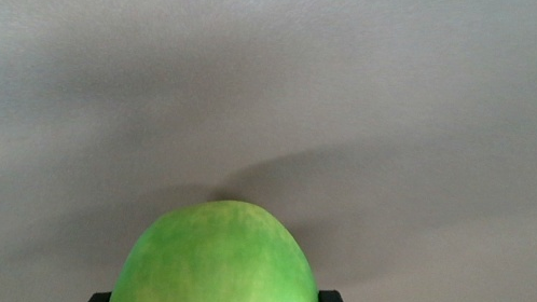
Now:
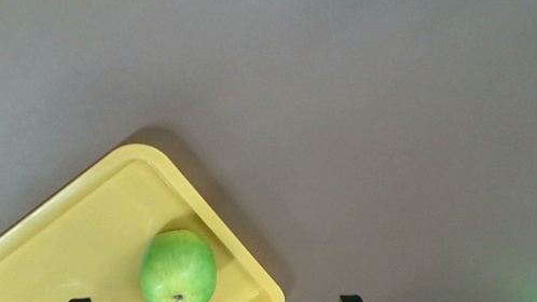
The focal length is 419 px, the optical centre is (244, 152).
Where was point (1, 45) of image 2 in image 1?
out of view
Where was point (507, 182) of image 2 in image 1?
out of view
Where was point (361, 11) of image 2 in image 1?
[180, 66]
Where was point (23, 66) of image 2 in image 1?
out of view
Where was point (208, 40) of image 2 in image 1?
out of view
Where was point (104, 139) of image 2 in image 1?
out of view
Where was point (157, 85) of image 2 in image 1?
out of view
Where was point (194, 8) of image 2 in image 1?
out of view
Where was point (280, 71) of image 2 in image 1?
out of view
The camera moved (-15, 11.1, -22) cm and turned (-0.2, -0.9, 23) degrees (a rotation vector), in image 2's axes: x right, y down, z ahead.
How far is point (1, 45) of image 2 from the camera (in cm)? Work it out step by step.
In image 1: out of view, so can't triangulate
Depth by eye ≈ 37.0 cm
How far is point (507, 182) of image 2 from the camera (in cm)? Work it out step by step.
In image 1: out of view, so can't triangulate
Depth by eye ≈ 48.5 cm
